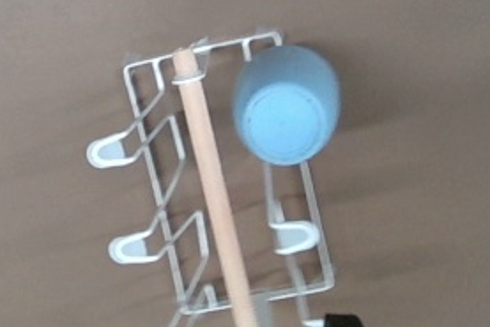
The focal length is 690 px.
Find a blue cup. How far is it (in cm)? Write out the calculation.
Position in the image: (285, 101)
Endpoints: (234, 105), (338, 105)
Span in the image = 338 - 234 = 104 px
Real span ≈ 6.6 cm
Distance from the camera = focal length · real span / span in the image = 690 · 6.6 / 104 = 43.8 cm
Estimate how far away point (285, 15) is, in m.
0.57
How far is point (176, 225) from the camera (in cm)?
60.9
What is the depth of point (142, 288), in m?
0.62
